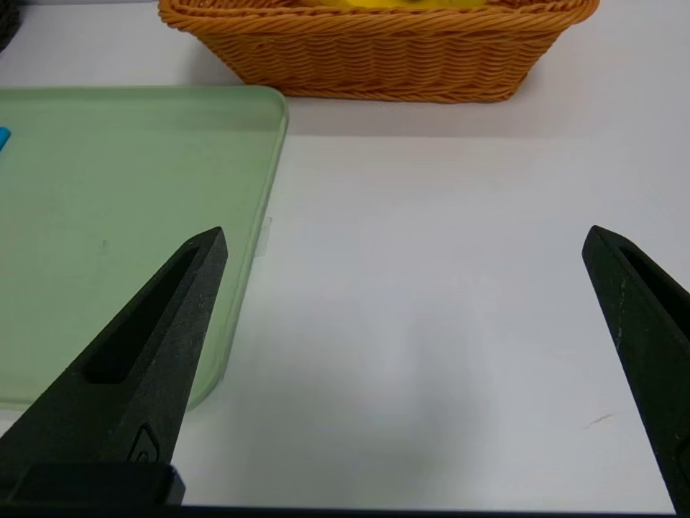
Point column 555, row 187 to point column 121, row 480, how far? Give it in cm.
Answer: 31.6
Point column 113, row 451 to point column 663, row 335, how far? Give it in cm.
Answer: 9.7
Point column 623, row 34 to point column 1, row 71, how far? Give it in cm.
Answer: 57.8
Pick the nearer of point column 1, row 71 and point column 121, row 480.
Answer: point column 121, row 480
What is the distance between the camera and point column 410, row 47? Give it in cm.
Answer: 31.8
